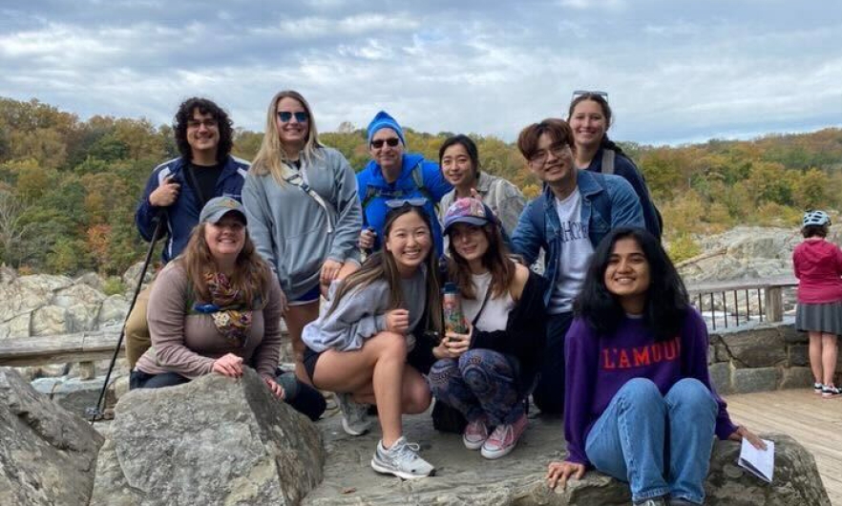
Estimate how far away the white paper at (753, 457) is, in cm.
237.3
